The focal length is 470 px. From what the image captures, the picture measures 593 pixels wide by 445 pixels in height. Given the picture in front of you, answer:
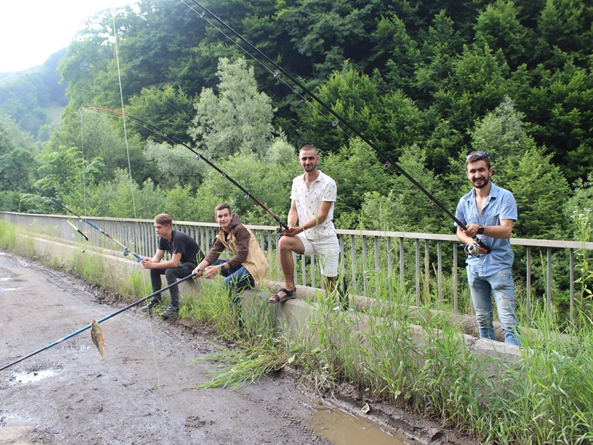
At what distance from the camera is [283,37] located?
1406 inches

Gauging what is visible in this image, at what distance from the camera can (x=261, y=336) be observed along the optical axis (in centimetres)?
501

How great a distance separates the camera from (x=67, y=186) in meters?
19.9

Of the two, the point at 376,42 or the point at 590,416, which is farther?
the point at 376,42

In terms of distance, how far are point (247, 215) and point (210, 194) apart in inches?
71.4

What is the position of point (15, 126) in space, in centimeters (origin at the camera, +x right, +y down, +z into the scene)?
(-1867, -640, 3120)

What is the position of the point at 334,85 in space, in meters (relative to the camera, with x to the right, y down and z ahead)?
(2.33, -8.36, 28.70)

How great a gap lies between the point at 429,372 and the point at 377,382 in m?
0.51

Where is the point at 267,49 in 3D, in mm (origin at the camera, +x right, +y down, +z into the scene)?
(-2151, -13036, 35521)

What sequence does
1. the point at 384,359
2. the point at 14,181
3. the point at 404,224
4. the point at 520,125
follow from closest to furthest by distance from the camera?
the point at 384,359 < the point at 404,224 < the point at 520,125 < the point at 14,181

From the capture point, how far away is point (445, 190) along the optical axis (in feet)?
66.0

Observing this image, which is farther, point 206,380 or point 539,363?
point 206,380

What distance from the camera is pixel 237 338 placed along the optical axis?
5.38 meters

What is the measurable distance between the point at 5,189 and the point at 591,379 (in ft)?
98.8

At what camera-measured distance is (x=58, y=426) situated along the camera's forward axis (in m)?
3.63

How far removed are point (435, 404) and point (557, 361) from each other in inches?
36.2

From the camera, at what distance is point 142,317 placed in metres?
6.90

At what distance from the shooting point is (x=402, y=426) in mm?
3484

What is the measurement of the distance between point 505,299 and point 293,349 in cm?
200

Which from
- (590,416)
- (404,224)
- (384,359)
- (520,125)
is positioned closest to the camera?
(590,416)

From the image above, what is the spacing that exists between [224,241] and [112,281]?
3.71 m

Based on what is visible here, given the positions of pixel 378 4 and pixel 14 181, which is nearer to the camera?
pixel 14 181

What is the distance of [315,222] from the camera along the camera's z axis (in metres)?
4.91
